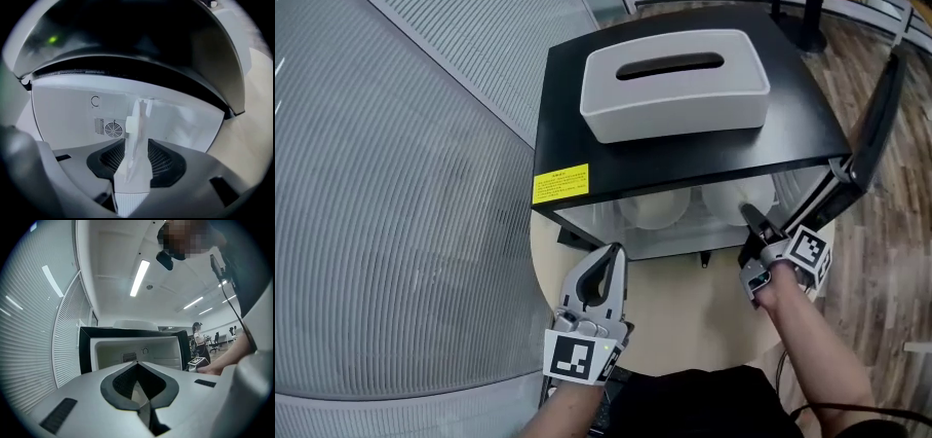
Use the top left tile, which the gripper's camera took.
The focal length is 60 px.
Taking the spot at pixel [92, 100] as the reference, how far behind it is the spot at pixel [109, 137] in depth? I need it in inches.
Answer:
2 inches
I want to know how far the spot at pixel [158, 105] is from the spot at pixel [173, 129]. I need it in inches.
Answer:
5 inches
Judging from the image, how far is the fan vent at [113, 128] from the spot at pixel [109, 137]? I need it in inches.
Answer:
3 inches
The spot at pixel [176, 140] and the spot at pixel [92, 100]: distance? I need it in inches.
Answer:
15 inches
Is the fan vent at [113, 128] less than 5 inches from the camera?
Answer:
no
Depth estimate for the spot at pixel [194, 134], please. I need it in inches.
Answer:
6 inches
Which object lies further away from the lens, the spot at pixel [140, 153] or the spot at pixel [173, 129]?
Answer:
the spot at pixel [140, 153]
